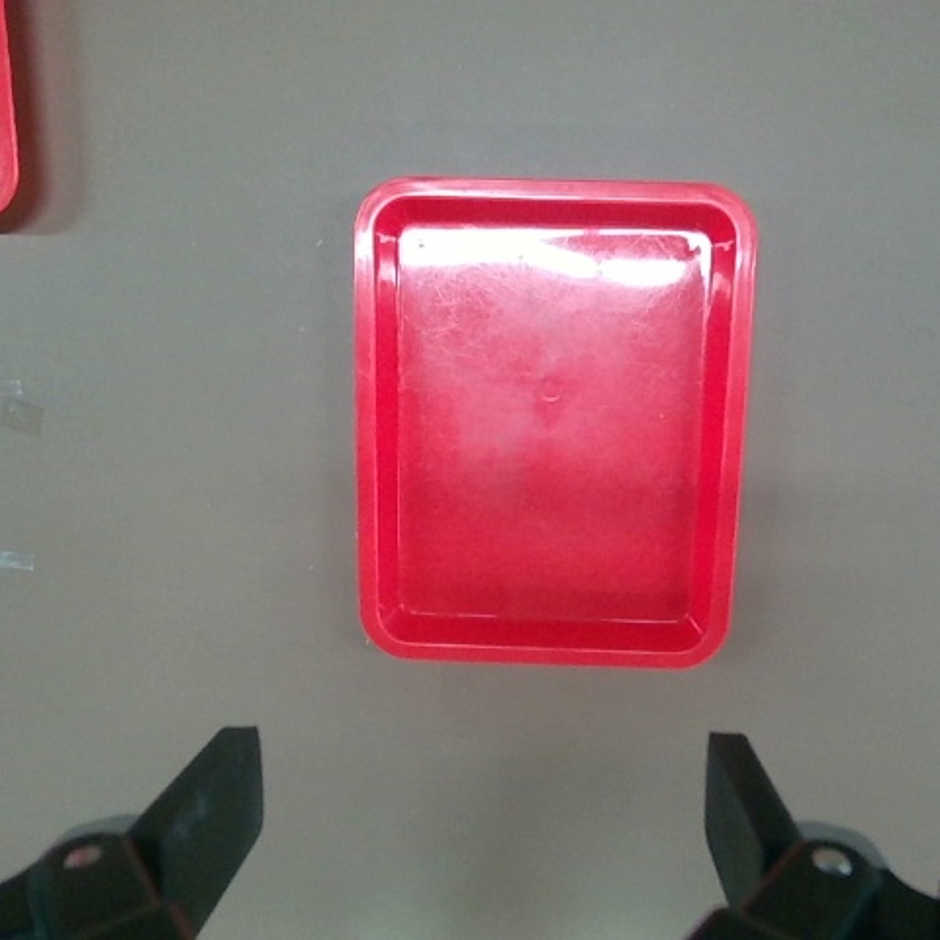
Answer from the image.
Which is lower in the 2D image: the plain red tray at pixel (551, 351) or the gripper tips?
the gripper tips
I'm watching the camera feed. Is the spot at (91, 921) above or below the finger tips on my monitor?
below
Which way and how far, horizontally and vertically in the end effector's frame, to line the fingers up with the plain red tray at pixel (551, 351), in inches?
right 0.8 in / up 4.0 in
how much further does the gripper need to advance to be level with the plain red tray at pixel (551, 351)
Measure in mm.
384 mm
